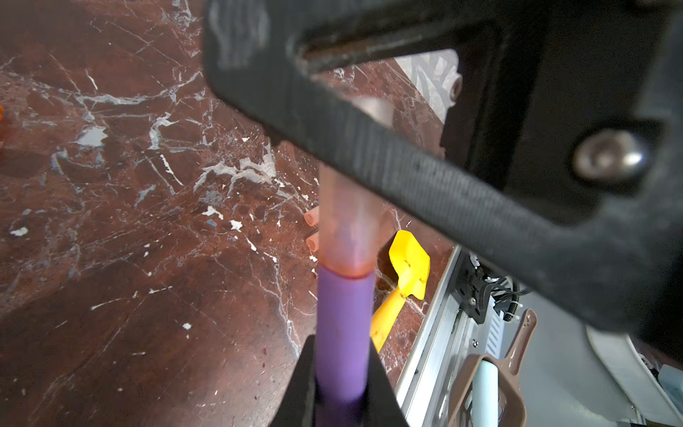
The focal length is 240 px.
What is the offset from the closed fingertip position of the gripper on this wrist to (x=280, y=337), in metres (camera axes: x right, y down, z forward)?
(-0.051, 0.050, 0.112)

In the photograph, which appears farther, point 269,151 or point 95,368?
point 269,151

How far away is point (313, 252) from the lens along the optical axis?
25.4 cm

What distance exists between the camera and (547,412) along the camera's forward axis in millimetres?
354

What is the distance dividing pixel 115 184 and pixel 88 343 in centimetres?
10.6

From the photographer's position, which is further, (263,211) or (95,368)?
(263,211)

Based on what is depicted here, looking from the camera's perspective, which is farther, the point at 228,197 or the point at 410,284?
the point at 410,284

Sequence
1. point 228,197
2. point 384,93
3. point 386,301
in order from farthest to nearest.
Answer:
1. point 384,93
2. point 386,301
3. point 228,197

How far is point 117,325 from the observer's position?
6.22 inches

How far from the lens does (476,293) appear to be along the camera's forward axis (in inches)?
13.84

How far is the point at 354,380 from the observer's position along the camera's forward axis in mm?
70

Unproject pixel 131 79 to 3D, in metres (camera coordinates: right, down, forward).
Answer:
(-0.195, -0.116, 0.223)

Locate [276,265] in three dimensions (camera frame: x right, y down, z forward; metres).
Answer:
(-0.061, 0.048, 0.228)

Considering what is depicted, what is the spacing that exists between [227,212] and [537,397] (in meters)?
0.490

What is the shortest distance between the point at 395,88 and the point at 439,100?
17.5cm

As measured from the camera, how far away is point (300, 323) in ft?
0.719

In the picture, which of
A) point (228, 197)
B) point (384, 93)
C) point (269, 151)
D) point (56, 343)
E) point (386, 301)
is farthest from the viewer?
point (384, 93)

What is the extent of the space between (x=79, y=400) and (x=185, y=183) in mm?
147

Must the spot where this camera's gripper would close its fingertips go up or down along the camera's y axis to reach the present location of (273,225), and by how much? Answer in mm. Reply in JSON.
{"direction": "up", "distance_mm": 38}

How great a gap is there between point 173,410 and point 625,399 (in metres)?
0.821

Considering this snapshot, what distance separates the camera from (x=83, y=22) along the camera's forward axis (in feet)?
0.718

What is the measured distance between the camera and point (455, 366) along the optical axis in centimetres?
29.5

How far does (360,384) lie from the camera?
0.071 m

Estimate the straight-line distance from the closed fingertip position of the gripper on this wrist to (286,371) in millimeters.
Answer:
135

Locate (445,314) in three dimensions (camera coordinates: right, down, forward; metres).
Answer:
(0.141, 0.127, 0.321)

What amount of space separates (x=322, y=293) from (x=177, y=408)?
16.9 centimetres

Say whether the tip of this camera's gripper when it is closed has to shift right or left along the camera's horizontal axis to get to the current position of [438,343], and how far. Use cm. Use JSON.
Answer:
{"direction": "right", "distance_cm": 12.1}
